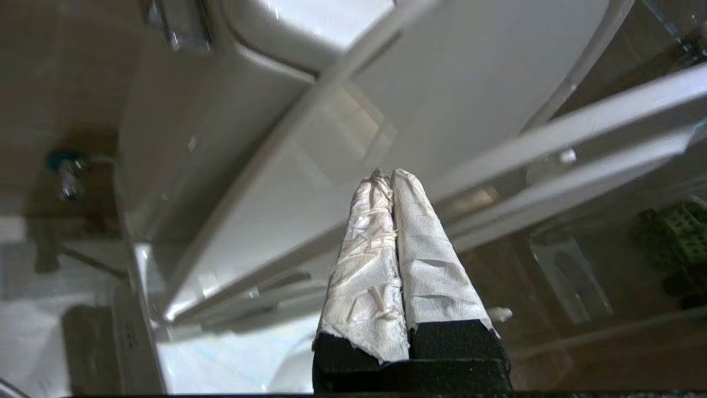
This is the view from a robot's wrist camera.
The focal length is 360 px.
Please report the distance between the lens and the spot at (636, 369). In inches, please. approximately 52.2 inches
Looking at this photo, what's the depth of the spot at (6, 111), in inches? approximately 18.8 inches
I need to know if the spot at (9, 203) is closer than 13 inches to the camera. no
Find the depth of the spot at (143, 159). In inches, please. approximately 14.5 inches
